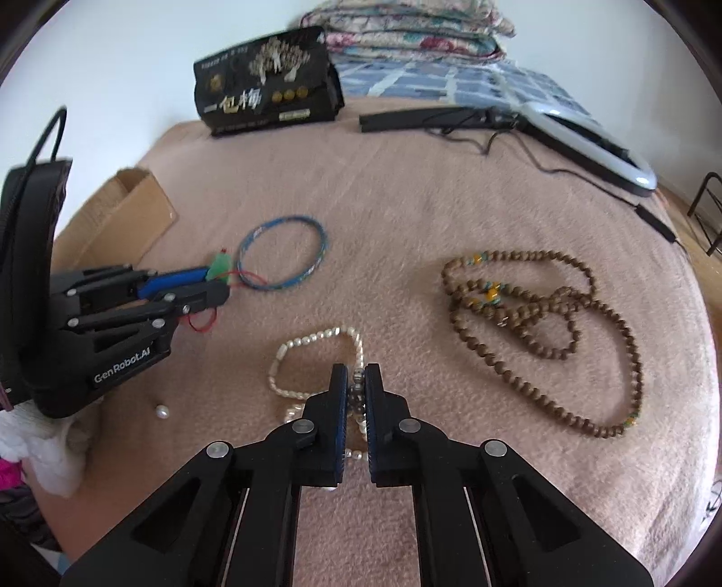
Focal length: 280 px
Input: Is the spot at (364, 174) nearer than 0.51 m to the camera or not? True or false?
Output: True.
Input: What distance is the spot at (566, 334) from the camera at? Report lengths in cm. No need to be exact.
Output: Approximately 13 cm.
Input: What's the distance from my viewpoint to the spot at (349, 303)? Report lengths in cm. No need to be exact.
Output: Approximately 16 cm.
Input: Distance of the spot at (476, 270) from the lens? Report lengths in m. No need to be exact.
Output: Approximately 0.16 m.
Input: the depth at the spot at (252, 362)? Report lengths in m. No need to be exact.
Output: Approximately 0.14 m.
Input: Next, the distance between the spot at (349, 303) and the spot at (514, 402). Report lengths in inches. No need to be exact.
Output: Approximately 4 in.
